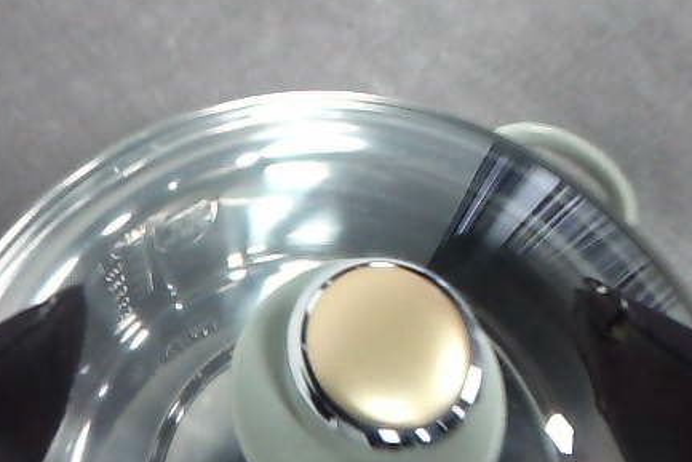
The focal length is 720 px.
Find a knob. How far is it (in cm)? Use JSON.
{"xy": [389, 350], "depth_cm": 17.1}
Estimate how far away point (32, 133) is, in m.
0.426
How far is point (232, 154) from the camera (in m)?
0.275
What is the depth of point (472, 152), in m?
0.285
